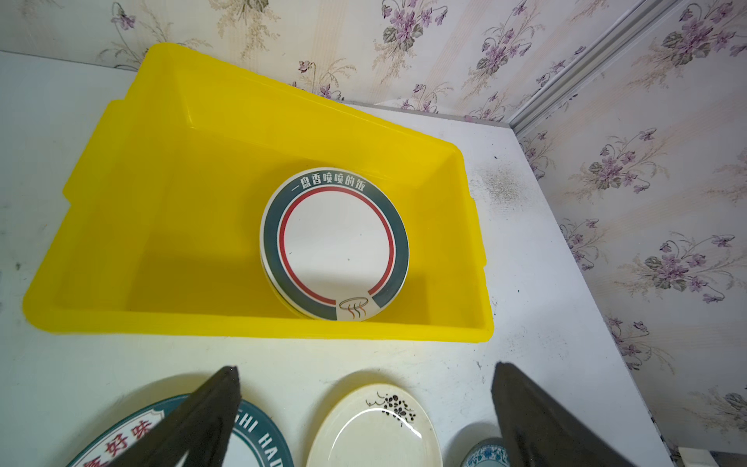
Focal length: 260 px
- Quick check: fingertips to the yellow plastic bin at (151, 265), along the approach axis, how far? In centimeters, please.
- 16 cm.
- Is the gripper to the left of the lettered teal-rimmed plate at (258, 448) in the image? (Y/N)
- N.
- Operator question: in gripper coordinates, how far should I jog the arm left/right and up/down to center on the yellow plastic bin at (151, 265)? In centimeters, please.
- Left: 21 cm, down: 6 cm.
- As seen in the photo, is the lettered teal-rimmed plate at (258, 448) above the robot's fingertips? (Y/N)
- N.
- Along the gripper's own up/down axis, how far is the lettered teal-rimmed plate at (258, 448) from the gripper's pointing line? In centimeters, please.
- Down: 18 cm.
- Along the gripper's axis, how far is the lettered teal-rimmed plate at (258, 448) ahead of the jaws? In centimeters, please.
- 7 cm.
